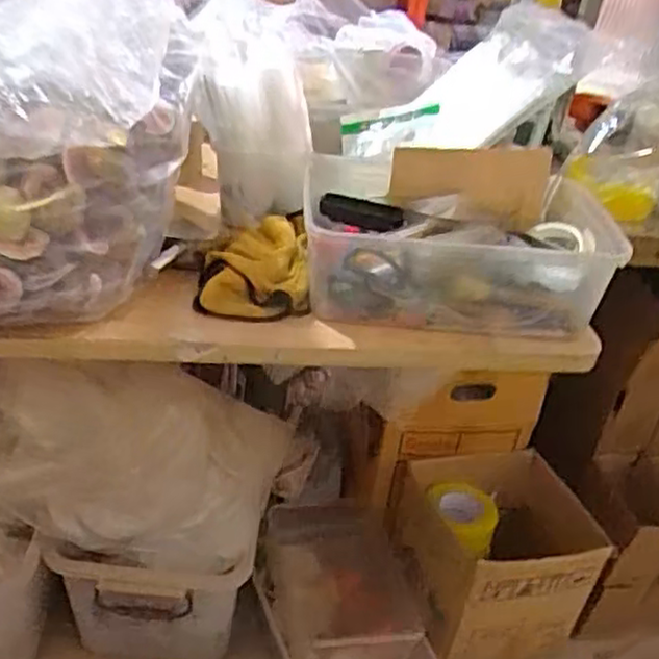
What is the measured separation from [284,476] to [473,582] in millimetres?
449

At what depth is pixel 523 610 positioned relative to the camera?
3.902 ft

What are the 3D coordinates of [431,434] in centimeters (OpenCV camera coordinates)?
(17.5, 18.2, 130.8)

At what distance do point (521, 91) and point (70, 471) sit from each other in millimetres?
778

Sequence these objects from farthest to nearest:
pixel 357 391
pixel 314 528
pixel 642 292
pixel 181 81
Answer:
pixel 314 528, pixel 357 391, pixel 642 292, pixel 181 81

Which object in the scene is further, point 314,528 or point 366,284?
point 314,528

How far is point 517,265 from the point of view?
0.845 metres

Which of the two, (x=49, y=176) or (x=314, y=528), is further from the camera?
(x=314, y=528)

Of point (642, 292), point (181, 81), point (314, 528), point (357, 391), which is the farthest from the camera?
point (314, 528)

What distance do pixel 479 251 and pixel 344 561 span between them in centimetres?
73.3

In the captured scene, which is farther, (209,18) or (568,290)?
(209,18)

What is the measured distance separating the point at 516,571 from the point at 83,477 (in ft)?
2.177

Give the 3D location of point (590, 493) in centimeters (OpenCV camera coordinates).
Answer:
(48.2, 30.6, 141.8)

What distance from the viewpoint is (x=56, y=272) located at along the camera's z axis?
0.742 meters

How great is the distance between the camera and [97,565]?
1.107 metres

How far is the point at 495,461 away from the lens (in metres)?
1.322

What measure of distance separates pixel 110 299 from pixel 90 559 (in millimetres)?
488

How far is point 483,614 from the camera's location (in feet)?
3.883

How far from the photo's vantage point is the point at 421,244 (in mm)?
817

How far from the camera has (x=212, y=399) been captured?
1095 mm

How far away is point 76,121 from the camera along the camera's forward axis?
2.376 ft

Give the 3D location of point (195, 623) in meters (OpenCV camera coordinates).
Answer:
(-0.223, 0.488, 1.203)

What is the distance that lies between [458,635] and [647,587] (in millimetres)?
351
